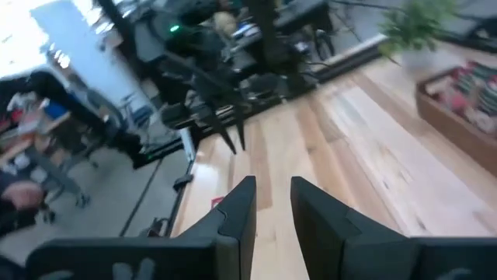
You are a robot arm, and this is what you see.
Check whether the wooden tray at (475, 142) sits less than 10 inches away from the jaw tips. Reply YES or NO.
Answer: NO
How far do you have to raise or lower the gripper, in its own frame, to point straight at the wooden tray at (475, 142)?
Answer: 2.3 inches down
